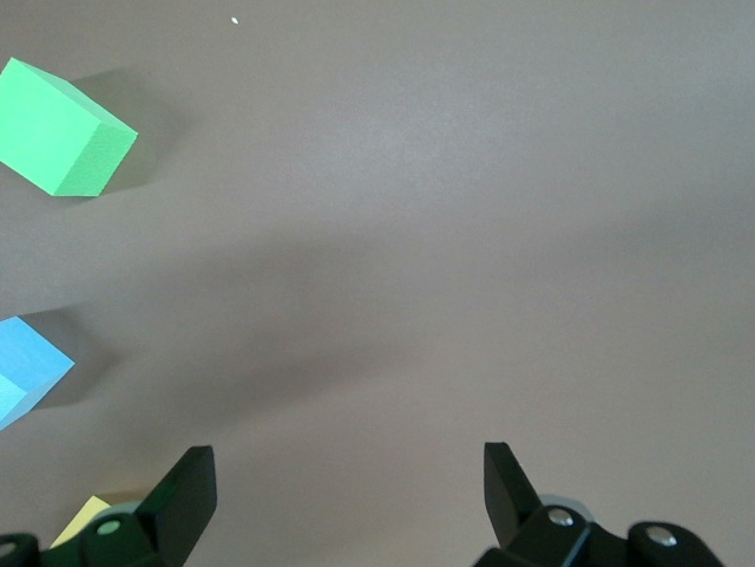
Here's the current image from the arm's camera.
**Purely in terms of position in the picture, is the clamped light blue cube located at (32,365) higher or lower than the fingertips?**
higher

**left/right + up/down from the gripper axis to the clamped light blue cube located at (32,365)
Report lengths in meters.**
0.25 meters to the left and 0.02 meters down

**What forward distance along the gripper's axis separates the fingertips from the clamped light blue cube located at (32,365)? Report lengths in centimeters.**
18 centimeters

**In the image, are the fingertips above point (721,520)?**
yes

